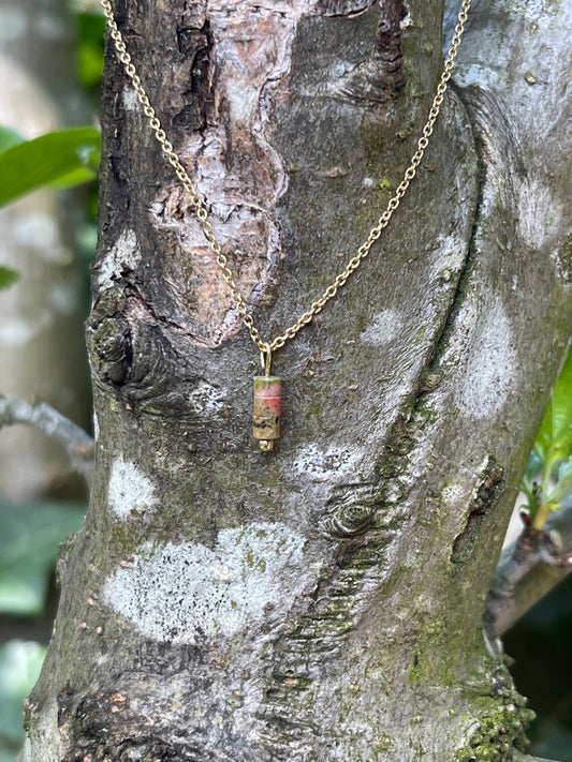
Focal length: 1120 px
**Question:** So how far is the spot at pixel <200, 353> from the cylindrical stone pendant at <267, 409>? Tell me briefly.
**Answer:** About 0.8 inches, straight-line.

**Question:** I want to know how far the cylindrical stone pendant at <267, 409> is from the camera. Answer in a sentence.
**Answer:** That's 9.6 inches.

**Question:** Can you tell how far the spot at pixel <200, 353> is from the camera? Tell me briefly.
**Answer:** Looks like 9.7 inches.

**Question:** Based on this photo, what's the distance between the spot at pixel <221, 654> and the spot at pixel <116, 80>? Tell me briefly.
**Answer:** 5.1 inches or so.

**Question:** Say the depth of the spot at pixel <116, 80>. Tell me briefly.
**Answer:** About 9.7 inches from the camera.

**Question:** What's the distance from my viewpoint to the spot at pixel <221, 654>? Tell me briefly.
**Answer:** 9.8 inches or so.

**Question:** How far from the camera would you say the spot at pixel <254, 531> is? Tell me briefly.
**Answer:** Close to 9.8 inches.

